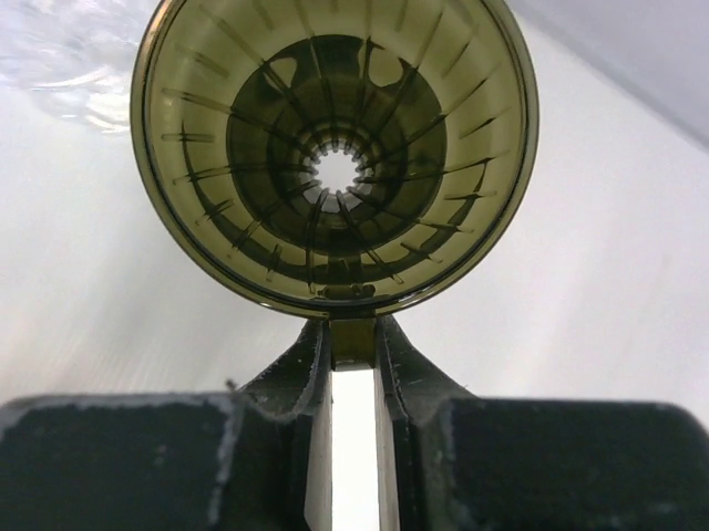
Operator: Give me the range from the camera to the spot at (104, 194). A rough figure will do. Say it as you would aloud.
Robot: ten inches
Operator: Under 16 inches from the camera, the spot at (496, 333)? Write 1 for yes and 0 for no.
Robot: 1
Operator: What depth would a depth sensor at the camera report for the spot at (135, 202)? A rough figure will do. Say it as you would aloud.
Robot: ten inches
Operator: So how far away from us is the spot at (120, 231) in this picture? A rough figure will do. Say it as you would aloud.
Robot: ten inches
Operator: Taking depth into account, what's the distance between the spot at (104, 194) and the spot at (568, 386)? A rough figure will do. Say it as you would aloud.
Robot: thirteen inches
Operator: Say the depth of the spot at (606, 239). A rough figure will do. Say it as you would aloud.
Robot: twelve inches
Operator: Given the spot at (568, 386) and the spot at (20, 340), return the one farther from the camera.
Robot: the spot at (568, 386)
